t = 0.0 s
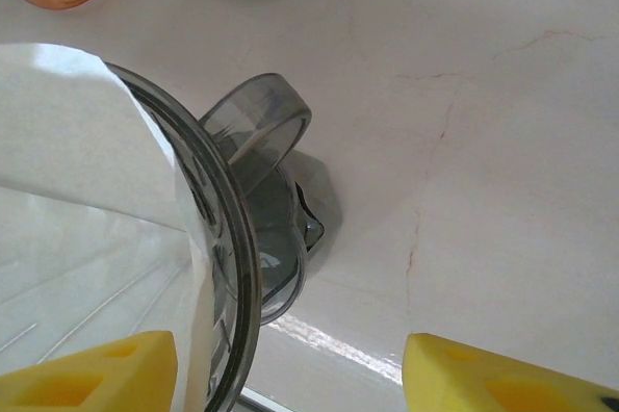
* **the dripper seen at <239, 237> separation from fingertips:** 2.9 cm
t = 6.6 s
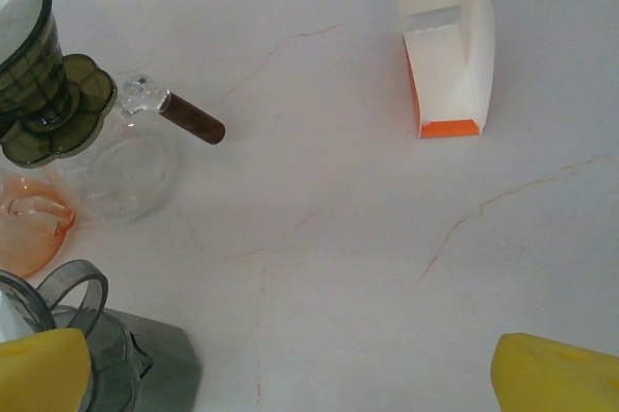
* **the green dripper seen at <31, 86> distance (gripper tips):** 23.4 cm
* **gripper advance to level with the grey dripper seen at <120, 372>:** 8.8 cm
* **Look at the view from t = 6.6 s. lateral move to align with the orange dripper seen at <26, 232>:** 25.1 cm left
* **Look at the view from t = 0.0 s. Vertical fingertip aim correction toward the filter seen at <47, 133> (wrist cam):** up
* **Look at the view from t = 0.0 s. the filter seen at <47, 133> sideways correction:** 6.3 cm left
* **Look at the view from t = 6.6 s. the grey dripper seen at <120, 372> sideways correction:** 9.2 cm left
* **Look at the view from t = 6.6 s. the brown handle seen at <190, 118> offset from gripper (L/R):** 8.0 cm left
